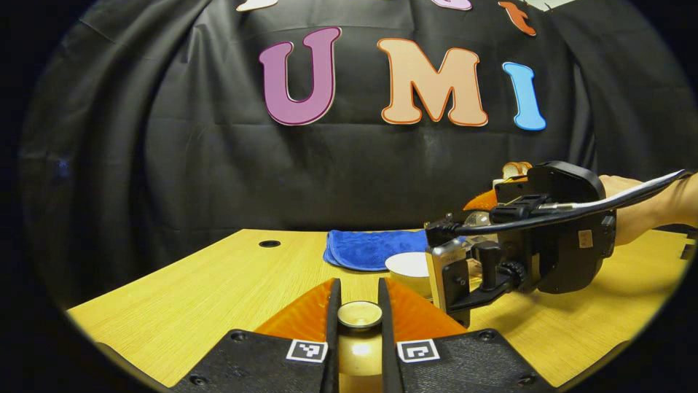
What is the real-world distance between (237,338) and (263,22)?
944mm

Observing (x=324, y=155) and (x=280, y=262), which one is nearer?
(x=280, y=262)

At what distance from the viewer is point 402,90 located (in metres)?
0.583

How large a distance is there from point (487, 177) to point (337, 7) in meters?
0.826

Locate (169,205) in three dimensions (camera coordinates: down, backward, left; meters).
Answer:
(0.042, -0.554, 0.545)

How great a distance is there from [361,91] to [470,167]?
0.403 m

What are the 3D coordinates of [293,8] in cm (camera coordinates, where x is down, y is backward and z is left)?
(-76.0, -55.7, 21.5)

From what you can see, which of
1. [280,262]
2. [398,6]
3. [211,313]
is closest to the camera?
[211,313]

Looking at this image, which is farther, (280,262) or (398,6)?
(398,6)

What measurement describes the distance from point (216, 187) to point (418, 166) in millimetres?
607

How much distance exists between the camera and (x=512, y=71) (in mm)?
561

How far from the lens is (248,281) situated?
1.043 ft

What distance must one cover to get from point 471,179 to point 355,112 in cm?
40.0

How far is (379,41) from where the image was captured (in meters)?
0.565

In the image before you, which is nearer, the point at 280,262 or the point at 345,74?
the point at 280,262

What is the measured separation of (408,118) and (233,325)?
639mm

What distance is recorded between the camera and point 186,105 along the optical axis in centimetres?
54.9

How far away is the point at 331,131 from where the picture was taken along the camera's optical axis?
2.009 ft

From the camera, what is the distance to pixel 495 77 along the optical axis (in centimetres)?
57.0

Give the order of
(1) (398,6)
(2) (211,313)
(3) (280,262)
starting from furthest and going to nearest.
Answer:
1. (1) (398,6)
2. (3) (280,262)
3. (2) (211,313)

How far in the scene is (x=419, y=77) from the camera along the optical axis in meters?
0.576

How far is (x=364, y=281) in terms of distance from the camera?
33.9 centimetres

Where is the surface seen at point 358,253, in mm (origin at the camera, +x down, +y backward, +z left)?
(116, -408, -17)
